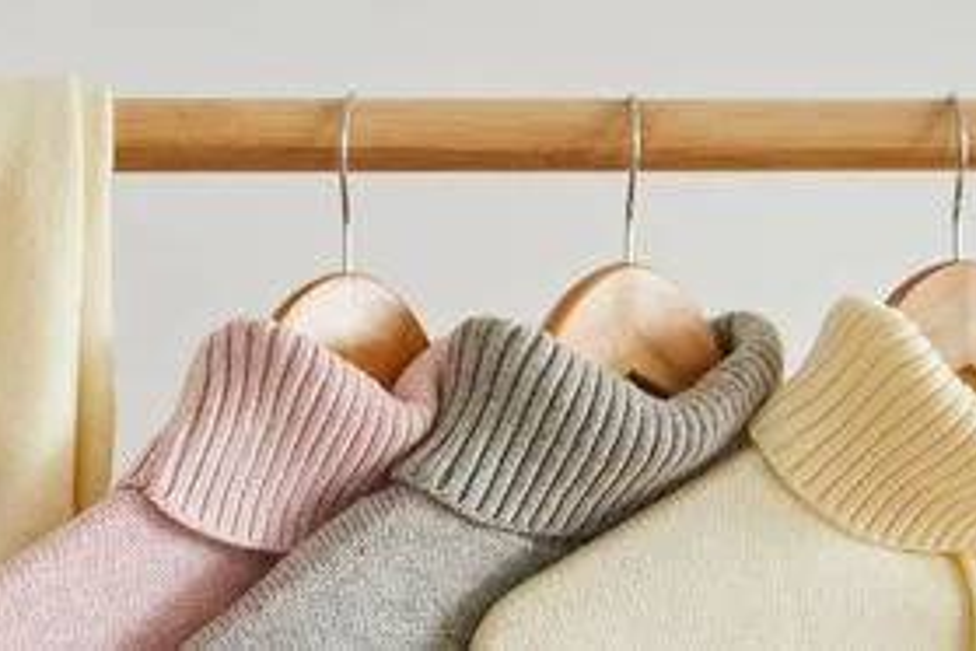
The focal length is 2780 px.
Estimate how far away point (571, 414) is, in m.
1.101
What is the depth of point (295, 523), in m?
1.115
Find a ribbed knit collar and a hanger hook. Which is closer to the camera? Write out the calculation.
Ribbed knit collar: pixel (967, 446), depth ≈ 108.6 cm
Hanger hook: pixel (348, 180), depth ≈ 123.7 cm
Comparison: 108.6 < 123.7
Closer: ribbed knit collar
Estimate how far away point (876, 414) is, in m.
1.106
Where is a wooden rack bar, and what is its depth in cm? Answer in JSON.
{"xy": [662, 131], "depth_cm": 116.4}
